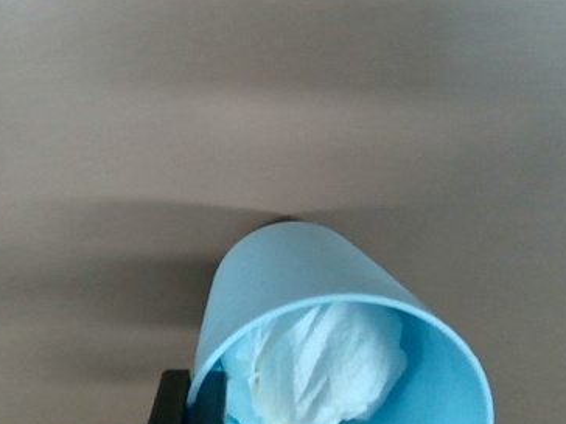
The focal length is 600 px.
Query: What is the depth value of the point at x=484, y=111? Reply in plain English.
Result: The z-distance from the camera to the point at x=484, y=111 is 22.1 centimetres.
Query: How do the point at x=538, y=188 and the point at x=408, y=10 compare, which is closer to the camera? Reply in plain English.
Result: Between the point at x=538, y=188 and the point at x=408, y=10, the one that comes first in depth is the point at x=408, y=10.
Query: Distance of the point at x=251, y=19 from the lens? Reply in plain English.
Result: Along the camera's viewing axis, the point at x=251, y=19 is 19.7 centimetres out.
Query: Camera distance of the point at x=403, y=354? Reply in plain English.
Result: The distance from the camera to the point at x=403, y=354 is 18.8 centimetres.
